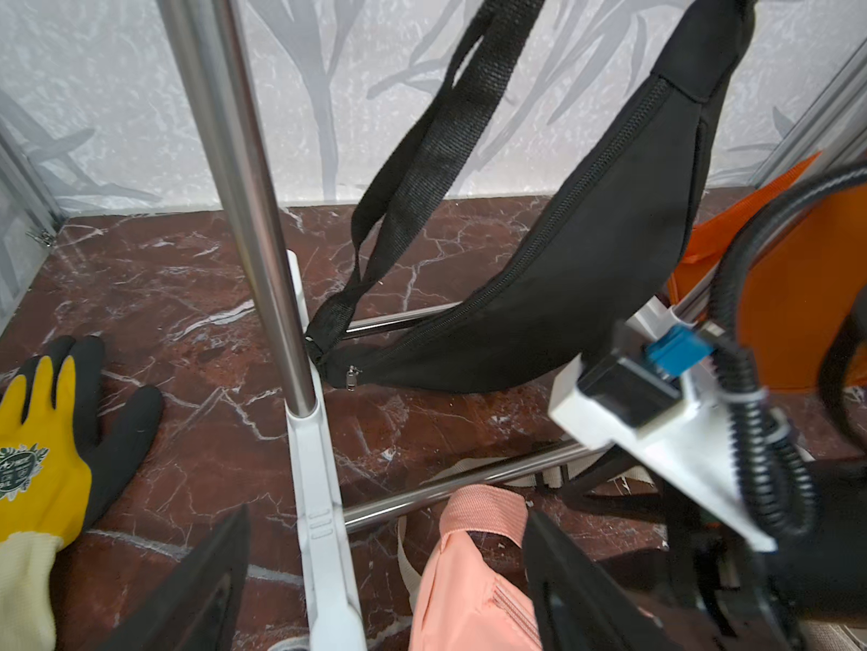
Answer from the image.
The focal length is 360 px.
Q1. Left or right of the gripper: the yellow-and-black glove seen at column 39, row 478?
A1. left

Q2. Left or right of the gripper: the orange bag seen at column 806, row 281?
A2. right

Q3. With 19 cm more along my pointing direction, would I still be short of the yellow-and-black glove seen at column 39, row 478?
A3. No

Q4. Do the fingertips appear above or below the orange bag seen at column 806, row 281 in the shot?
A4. Below

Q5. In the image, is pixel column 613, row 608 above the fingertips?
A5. No

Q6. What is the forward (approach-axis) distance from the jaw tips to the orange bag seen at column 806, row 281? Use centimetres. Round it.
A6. 20

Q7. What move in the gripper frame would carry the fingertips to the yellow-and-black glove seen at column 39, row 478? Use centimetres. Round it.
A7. 25 left, then 12 down, then 12 forward

